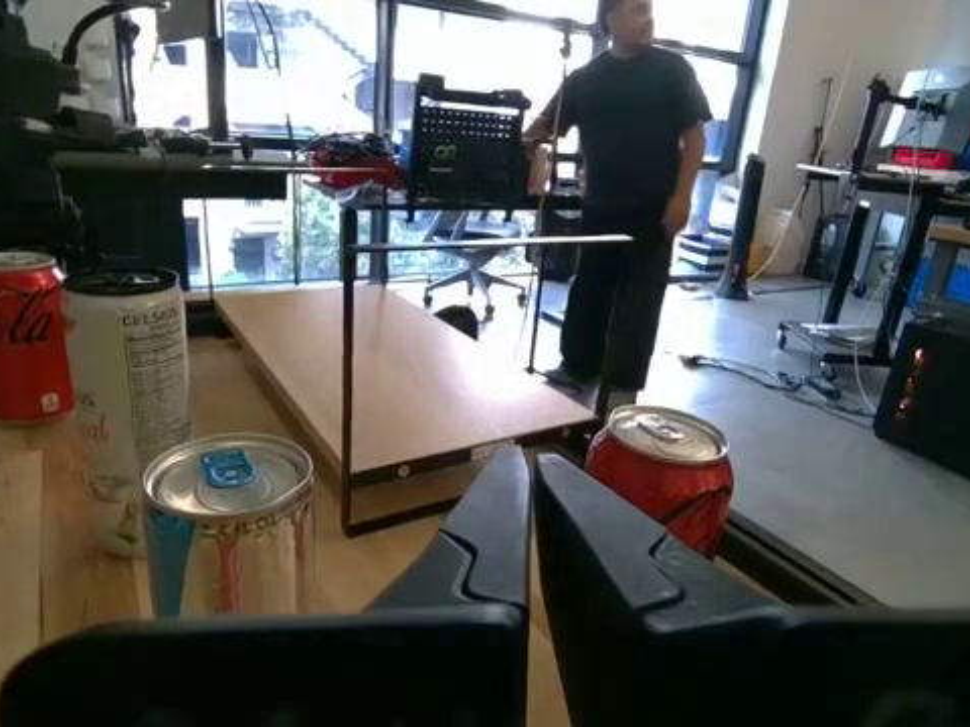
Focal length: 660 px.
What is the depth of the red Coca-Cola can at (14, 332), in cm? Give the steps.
True span ≈ 12.8 cm
Edges: (7, 254), (23, 423)
Apparent span = √((23 − 7)² + (423 − 254)²) = 170 px
Distance from the camera = focal length × true span ÷ apparent span = 660 × 12.8 ÷ 170 = 49.7 cm
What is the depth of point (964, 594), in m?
1.77
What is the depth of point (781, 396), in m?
3.03
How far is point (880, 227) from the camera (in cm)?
373.8
